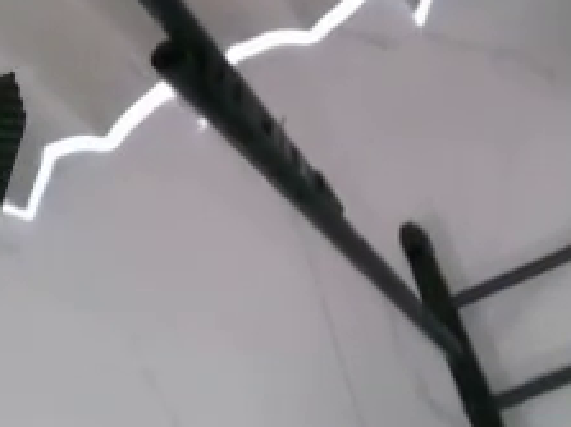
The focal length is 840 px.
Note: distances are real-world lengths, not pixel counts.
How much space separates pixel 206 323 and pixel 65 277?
11.56 inches

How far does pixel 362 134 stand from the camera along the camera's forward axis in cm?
130.2

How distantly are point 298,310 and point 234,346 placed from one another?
109 mm

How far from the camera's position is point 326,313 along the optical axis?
121.1cm

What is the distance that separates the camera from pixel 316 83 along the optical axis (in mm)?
1375

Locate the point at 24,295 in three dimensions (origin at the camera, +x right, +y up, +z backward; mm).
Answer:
(-445, -136, -1435)

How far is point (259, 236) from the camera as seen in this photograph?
51.31 inches

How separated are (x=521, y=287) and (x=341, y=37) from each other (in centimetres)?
53.0

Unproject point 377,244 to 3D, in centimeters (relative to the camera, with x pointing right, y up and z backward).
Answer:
(13.2, -4.1, -121.6)

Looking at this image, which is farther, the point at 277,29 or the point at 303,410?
the point at 277,29

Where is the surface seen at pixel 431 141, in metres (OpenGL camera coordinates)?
(0.218, 0.110, -1.247)

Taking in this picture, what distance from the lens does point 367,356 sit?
1163mm

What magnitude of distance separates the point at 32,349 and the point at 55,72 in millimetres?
453

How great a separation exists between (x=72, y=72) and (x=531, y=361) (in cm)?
83.2

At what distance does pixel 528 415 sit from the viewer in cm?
105.6

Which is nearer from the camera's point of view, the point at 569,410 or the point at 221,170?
the point at 569,410

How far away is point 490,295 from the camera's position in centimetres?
112.6

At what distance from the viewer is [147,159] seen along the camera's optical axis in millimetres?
1450

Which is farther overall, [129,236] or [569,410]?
[129,236]

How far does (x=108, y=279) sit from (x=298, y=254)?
0.33 m

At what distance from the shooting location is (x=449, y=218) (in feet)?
3.91
